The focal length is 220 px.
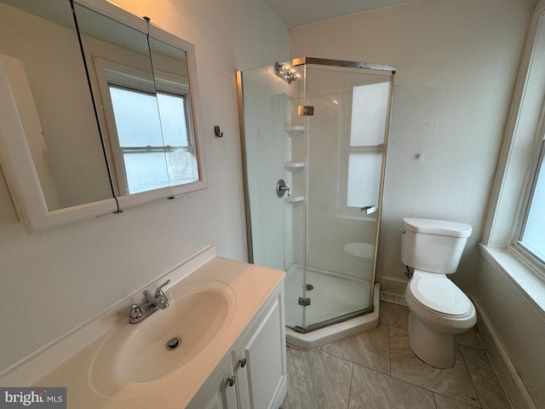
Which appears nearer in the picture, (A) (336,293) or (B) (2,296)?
(B) (2,296)

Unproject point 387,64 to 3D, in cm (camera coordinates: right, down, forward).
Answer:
(91, -110, 172)

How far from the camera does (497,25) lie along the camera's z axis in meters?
1.45

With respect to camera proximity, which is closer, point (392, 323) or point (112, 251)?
point (112, 251)

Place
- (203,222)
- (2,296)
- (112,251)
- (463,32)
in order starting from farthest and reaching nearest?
(463,32) > (203,222) > (112,251) > (2,296)

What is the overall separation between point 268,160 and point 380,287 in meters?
1.63

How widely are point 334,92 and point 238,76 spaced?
2.61 feet

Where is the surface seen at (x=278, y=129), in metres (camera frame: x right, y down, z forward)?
(0.05, -0.63, 1.85)

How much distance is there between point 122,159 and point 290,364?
5.21ft

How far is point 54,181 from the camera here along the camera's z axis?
2.06 ft

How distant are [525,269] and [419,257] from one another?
56 cm

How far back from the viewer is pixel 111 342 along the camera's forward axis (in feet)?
2.43

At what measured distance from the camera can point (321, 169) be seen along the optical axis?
77.3 inches

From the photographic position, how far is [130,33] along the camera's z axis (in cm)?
79

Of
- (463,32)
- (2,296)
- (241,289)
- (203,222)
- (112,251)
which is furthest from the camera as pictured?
(463,32)

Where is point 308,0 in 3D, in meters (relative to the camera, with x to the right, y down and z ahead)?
(0.25, -1.43, 1.53)

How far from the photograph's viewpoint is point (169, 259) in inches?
40.9

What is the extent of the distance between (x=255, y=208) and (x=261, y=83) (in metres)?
0.88

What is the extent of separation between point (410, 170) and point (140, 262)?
2.00 metres

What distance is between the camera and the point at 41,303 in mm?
642

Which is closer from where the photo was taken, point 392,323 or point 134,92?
point 134,92

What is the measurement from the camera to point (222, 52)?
1224 millimetres

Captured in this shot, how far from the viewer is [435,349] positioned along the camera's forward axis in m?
1.44
